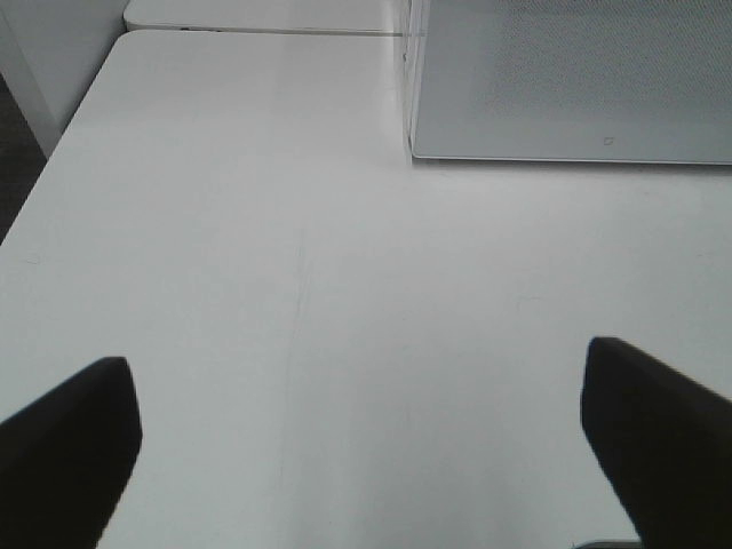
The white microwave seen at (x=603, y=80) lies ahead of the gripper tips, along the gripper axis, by 384mm.
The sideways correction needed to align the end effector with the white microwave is 203mm to the right.
